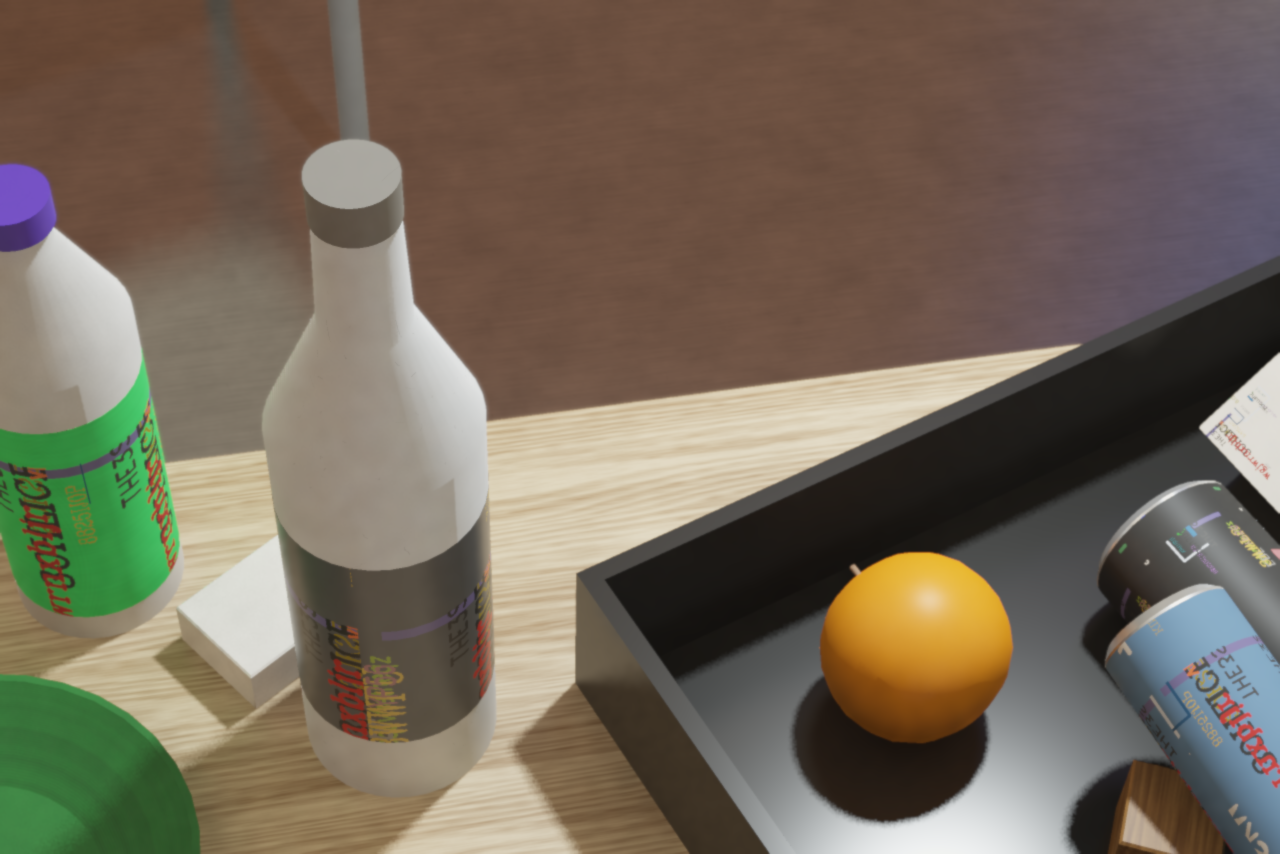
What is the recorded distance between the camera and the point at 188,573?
3.219ft

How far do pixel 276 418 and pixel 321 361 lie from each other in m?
0.037

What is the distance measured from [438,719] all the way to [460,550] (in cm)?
9.6

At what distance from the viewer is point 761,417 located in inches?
41.12

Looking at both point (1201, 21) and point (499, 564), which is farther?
point (1201, 21)

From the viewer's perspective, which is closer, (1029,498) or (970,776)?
(970,776)

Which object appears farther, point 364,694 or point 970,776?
point 970,776

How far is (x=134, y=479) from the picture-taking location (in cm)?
90.3

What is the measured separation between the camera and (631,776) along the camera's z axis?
924 mm

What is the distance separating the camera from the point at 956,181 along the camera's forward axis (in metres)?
2.383

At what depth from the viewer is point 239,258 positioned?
228.7 centimetres

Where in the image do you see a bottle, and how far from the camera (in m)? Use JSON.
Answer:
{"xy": [76, 433], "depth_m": 0.863}

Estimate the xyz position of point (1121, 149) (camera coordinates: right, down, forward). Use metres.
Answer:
(0.498, -0.287, 2.420)

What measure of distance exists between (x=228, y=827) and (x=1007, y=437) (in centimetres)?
35.6

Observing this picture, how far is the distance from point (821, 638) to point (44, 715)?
0.305m

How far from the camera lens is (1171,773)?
2.900 feet

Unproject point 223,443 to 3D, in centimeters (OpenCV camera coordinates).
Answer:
(-38.0, 1.5, 213.8)

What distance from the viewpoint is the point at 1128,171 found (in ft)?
7.872
